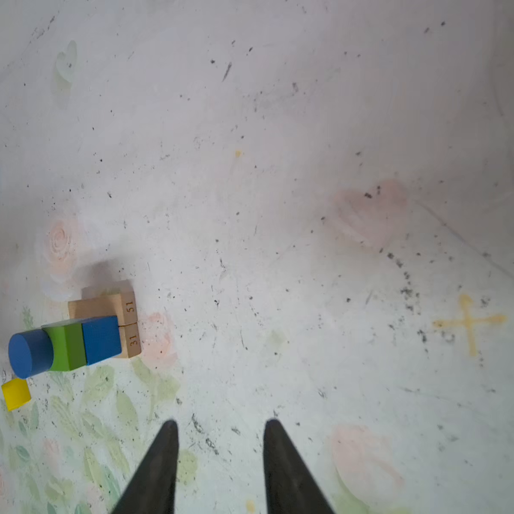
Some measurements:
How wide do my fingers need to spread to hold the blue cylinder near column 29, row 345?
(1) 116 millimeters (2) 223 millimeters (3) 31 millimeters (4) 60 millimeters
3

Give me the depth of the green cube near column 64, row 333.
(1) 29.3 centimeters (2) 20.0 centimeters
2

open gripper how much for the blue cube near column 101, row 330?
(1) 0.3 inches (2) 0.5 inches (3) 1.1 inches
3

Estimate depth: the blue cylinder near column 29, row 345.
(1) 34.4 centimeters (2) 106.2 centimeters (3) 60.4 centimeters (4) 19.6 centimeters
4

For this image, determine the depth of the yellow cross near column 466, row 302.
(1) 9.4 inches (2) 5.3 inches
2

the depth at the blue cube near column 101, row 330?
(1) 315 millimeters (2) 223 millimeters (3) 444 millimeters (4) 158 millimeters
2

